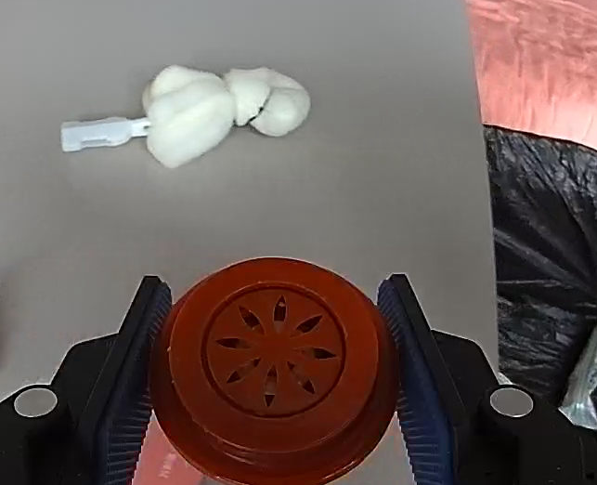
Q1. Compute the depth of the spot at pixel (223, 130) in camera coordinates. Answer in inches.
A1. 9.5

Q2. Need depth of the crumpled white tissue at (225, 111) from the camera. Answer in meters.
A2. 0.241

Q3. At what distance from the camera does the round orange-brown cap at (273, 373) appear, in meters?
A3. 0.090

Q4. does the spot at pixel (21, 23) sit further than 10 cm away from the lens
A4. yes

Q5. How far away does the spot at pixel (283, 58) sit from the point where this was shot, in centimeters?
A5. 29.9

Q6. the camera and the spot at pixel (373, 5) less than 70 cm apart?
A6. yes

